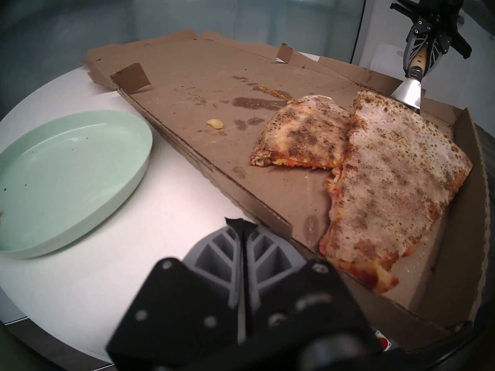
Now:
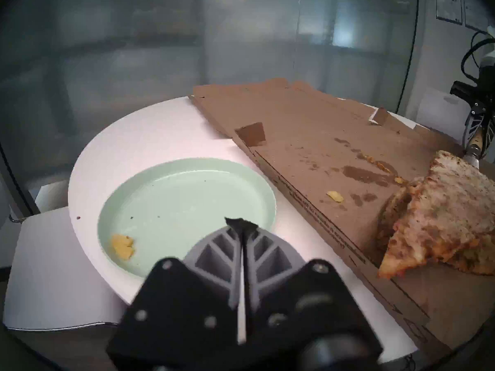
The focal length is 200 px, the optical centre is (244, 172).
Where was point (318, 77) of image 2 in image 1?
[263, 31]
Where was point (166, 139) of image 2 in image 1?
[67, 102]
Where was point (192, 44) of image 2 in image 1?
[115, 2]
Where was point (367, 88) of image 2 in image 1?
[316, 44]
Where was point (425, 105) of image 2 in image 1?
[377, 60]
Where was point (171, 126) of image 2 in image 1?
[78, 89]
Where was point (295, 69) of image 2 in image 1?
[237, 22]
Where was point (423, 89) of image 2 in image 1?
[376, 44]
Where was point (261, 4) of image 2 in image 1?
out of view
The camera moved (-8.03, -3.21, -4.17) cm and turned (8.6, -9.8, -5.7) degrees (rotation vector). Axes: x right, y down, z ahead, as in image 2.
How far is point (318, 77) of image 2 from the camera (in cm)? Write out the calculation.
In image 1: (263, 31)
Lens distortion: too large to triangulate
Estimated depth ≈ 110.5 cm
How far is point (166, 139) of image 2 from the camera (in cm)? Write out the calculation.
In image 1: (67, 102)
Lens distortion: too large to triangulate
Estimated depth ≈ 39.8 cm
